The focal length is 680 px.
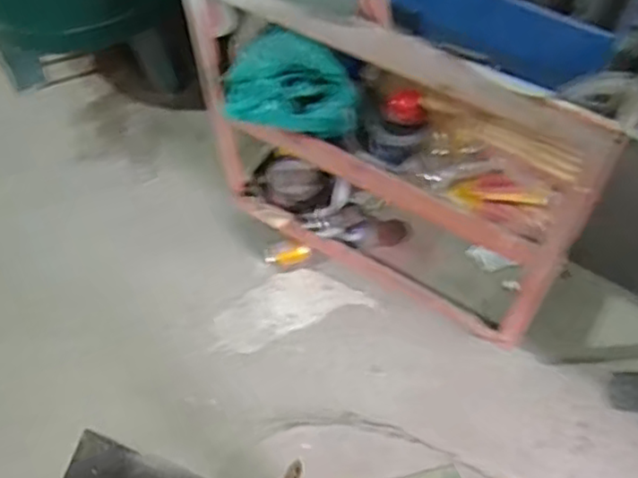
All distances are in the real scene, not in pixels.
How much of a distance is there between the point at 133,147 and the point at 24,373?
2.162 feet

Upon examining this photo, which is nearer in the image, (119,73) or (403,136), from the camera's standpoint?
(403,136)

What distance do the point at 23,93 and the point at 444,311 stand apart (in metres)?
1.322

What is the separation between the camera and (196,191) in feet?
5.957

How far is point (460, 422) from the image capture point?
141.6 cm

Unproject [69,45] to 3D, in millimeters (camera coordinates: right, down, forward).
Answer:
(-648, -504, 1754)

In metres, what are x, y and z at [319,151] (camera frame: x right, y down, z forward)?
(0.001, -0.161, 1.248)

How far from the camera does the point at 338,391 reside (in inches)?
57.77

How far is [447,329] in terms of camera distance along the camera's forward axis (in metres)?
1.496

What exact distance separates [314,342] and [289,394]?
12.8cm

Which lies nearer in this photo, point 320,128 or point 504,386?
point 320,128

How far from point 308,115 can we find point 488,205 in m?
0.349

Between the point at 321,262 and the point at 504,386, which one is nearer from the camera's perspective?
the point at 504,386

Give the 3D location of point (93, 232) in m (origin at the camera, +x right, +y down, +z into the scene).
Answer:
(-0.610, -0.018, 1.829)

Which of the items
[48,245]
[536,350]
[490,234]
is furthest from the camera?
[48,245]

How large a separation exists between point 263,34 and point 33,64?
1011mm

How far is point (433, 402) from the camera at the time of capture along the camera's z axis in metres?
1.443

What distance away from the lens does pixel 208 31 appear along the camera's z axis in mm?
1153

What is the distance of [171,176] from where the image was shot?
1.846 meters

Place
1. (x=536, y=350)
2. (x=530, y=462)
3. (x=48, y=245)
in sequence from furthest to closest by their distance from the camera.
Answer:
(x=48, y=245) → (x=536, y=350) → (x=530, y=462)

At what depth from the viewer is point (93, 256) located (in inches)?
71.12

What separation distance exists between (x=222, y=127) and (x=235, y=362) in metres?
0.504

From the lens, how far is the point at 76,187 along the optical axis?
186.0 cm
